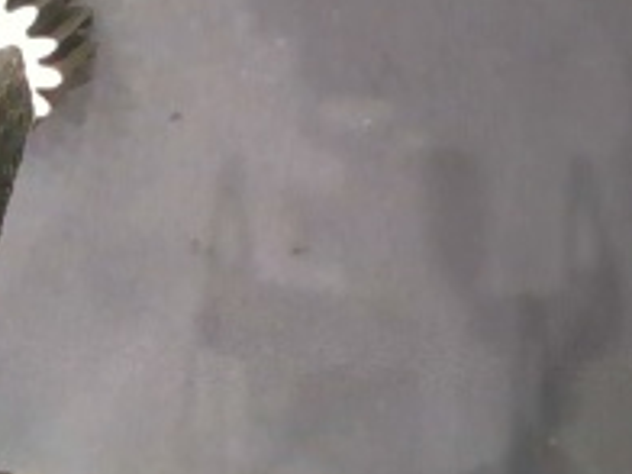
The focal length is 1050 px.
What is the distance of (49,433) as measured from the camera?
0.386 m

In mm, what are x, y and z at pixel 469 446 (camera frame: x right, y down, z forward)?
(52, 70, 362)

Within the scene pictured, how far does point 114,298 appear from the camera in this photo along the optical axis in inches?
13.90

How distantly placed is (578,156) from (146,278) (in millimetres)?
144

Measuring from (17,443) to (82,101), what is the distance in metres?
0.141

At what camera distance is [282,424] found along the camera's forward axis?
369mm

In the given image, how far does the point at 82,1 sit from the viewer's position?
303 mm

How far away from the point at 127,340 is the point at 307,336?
0.062 metres

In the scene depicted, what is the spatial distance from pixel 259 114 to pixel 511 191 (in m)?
0.079

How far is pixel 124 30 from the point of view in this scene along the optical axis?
30.6 centimetres

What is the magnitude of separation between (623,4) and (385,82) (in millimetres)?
70

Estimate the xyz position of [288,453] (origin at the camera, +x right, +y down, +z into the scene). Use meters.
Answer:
(-0.009, 0.074, 0.375)

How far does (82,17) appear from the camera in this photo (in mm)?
301

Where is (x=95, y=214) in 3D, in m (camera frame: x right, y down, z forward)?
(-0.071, -0.008, 0.338)

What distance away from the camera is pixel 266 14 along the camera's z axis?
29.7 cm

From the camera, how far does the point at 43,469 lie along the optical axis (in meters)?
0.395

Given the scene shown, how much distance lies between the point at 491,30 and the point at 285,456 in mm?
170

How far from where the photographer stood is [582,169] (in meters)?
0.307
